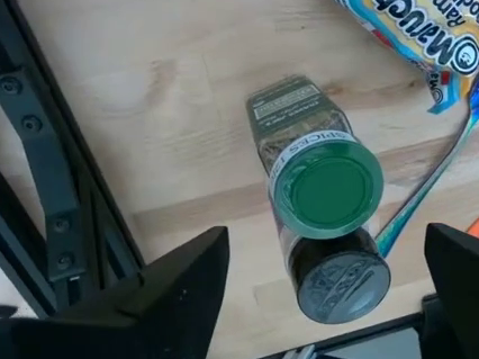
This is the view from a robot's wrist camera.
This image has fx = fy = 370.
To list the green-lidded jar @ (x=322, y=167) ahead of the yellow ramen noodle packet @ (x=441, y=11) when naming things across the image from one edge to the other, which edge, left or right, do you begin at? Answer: left
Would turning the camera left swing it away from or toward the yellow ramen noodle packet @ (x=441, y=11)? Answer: away from
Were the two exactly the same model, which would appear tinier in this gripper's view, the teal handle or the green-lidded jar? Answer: the teal handle
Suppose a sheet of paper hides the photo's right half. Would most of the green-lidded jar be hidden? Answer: yes
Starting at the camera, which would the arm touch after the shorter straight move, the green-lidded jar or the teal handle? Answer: the green-lidded jar
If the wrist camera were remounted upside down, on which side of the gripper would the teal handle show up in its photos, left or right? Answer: left
